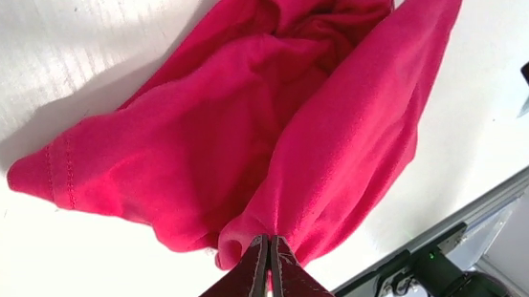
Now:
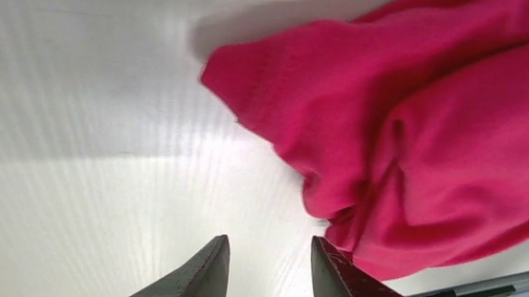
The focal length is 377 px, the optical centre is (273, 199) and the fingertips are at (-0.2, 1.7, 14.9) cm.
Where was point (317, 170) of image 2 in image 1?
[147, 220]
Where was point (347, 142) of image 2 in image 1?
[161, 192]
